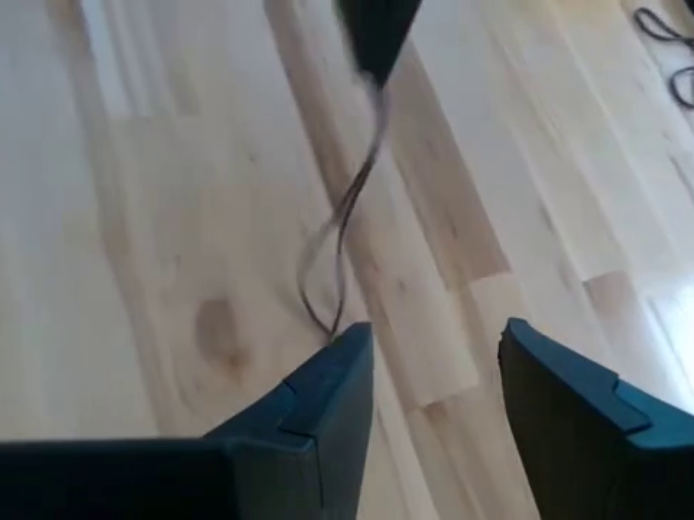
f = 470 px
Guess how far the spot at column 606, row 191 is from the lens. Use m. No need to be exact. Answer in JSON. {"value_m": 0.29}
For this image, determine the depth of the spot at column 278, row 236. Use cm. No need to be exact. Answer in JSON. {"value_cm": 22}
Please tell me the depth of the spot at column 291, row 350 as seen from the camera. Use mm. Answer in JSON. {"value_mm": 206}
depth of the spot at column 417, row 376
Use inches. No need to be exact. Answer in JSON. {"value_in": 8}
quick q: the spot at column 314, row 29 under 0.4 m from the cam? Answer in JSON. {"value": true}
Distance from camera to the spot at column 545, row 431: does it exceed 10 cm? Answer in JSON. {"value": false}
